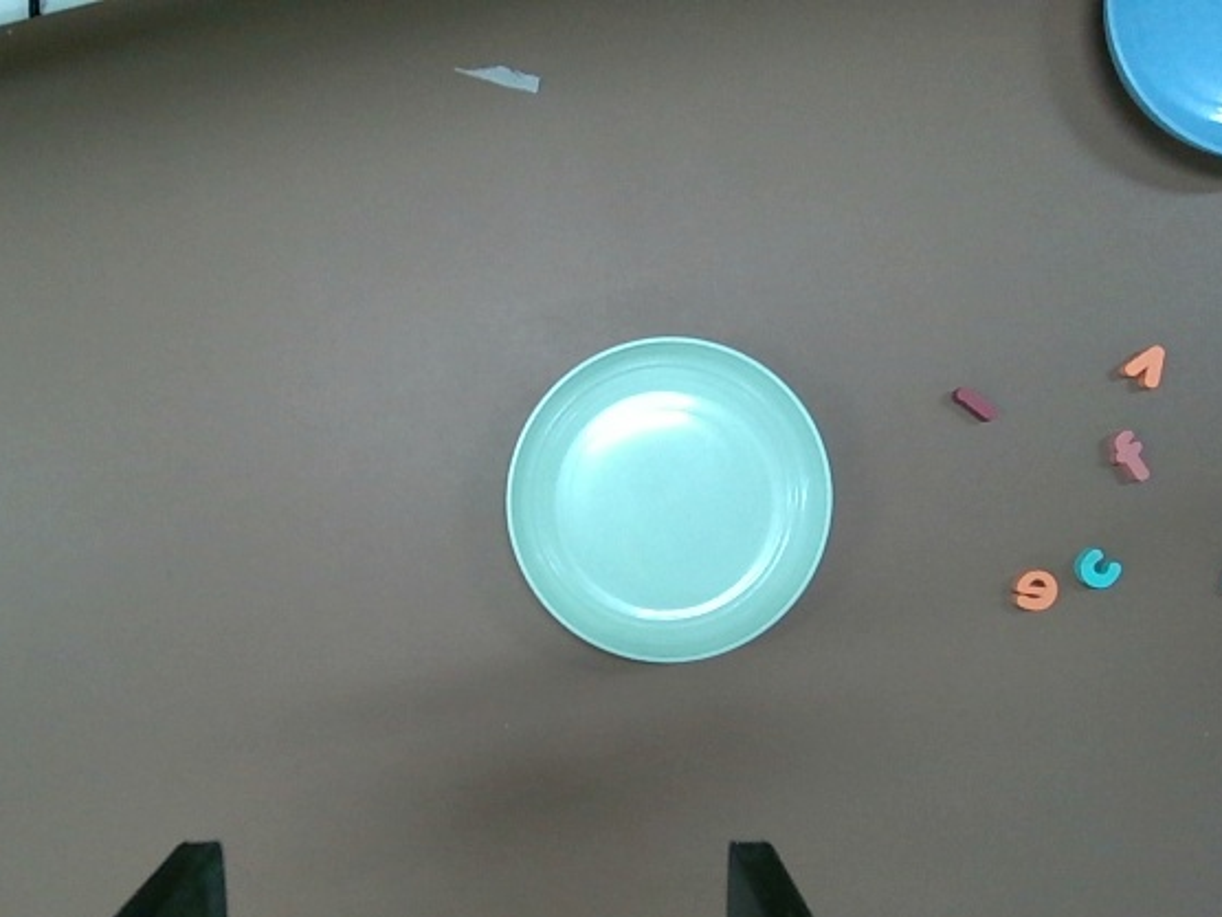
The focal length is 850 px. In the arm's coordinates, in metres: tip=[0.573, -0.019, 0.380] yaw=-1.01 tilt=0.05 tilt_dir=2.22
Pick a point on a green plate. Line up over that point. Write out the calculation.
Green plate: pixel (669, 489)
Where the gripper would land: (547, 583)
Offset right in the picture ≈ 0.076 m
Offset up in the picture ≈ 0.056 m
Picture right, in the arm's axes = (cos(yaw), sin(yaw)) = (cos(-1.01), sin(-1.01)) = (0.532, -0.847)
Picture up, in the arm's axes = (-sin(yaw), cos(yaw)) = (0.847, 0.532)
Move = offset right × picture right + offset up × picture up = 0.076 × (0.532, -0.847) + 0.056 × (0.847, 0.532) = (0.088, -0.035) m
Goal = tip + move = (0.573, -0.019) + (0.088, -0.035) = (0.661, -0.054) m
Length of the move = √(0.088² + (-0.035)²) = 0.095 m
Lined up before the move (within 0.02 m)? 0.095 ≥ 0.02, so no
